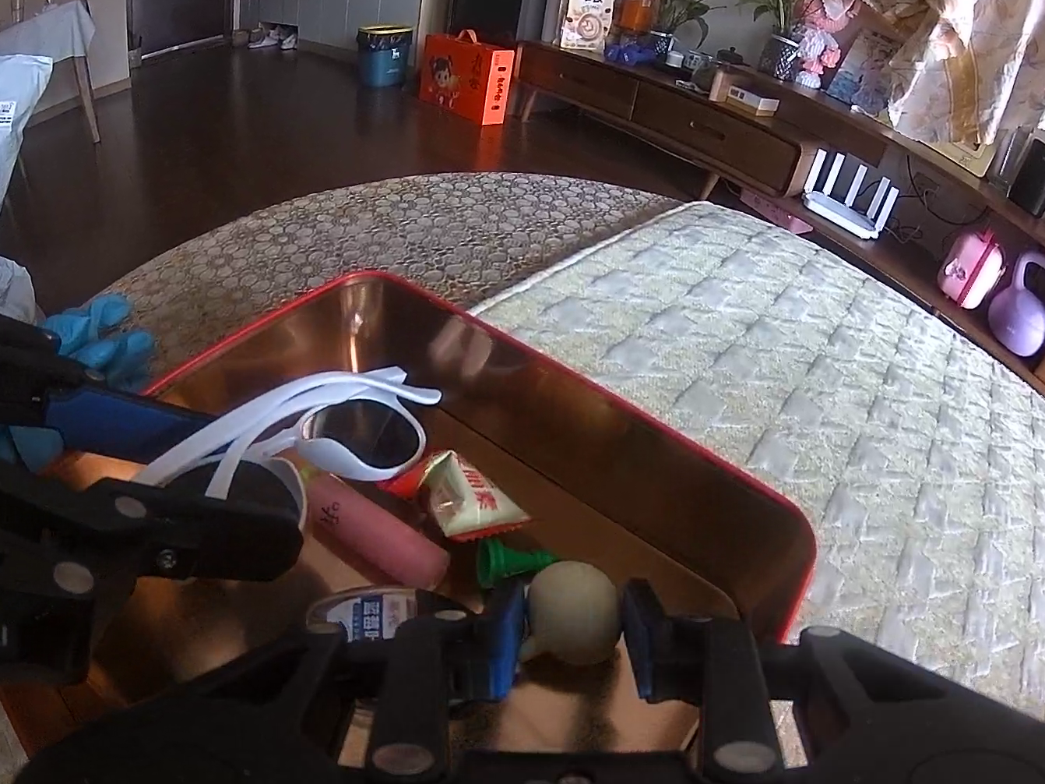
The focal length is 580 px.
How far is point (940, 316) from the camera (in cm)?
142.6
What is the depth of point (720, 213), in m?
0.415
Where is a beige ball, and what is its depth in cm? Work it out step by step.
Pixel: (573, 601)
Opposite edges: (568, 663), (578, 562)
Apparent size = sqrt((578 - 568)^2 + (663 - 562)^2) = 101 px
Actual size ≈ 2.6 cm
Distance = focal length * actual size / apparent size = 580 * 2.6 / 101 = 14.9 cm
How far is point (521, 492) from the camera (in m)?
0.209
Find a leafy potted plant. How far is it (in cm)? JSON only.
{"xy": [681, 7], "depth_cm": 156.6}
